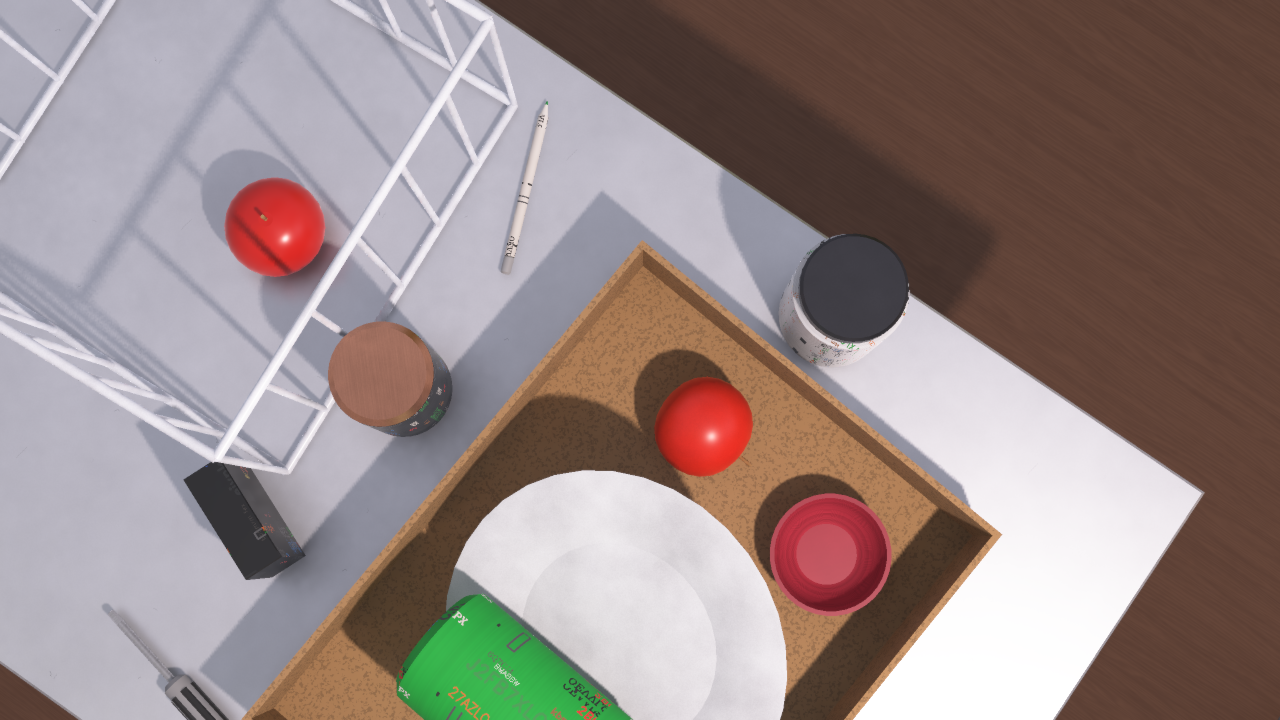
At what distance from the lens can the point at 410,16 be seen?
1289mm

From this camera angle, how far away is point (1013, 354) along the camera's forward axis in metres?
1.925

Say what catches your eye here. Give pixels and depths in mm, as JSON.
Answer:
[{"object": "can", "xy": [389, 379], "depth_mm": 1141}, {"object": "box", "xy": [244, 519], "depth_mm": 1170}]

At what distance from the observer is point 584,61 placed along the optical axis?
195.6 centimetres

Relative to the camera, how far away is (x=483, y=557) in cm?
118.9

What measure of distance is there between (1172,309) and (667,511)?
38.24 inches

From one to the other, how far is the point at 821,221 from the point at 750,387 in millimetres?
708

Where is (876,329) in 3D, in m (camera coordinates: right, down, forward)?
(0.144, -0.019, 1.121)

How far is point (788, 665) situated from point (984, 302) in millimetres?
784

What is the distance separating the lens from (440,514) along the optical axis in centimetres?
125.2

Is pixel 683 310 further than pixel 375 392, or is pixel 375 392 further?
pixel 683 310

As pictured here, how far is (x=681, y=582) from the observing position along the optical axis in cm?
115.2

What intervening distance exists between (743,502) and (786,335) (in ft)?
0.386

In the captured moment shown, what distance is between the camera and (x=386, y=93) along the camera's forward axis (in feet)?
4.210

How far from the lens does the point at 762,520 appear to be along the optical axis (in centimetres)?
125.1

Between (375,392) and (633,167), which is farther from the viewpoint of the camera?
(633,167)

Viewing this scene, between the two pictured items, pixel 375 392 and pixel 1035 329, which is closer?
pixel 375 392

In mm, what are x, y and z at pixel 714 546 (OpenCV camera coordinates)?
(46, 115, 1129)
